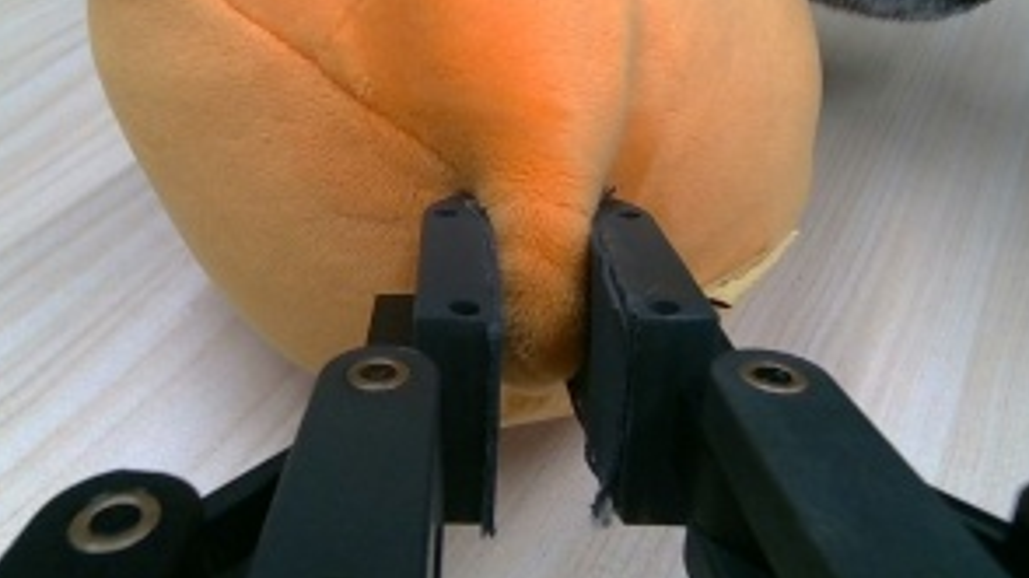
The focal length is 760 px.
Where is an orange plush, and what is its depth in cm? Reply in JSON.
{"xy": [432, 1], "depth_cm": 9.0}
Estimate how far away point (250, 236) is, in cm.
11.3
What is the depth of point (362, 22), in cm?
9.4
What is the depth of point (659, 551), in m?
0.144
